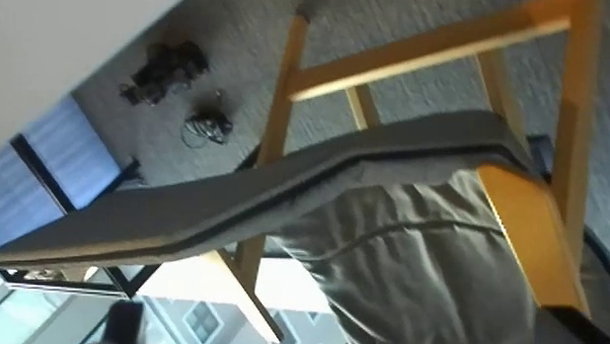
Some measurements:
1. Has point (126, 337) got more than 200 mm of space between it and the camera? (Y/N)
N.
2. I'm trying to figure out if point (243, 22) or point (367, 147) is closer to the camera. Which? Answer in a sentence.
Checking point (243, 22) against point (367, 147), the one with less depth is point (367, 147).
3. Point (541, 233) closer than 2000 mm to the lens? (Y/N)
Y.
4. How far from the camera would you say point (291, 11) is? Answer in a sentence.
The estimated depth of point (291, 11) from the camera is 2069 mm.
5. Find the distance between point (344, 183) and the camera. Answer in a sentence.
Point (344, 183) is at a depth of 1081 mm.
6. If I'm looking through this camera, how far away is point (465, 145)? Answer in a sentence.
The camera sees point (465, 145) at a depth of 1140 mm.
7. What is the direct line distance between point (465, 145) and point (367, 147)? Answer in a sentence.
A straight line from point (465, 145) to point (367, 147) would be 146 mm long.
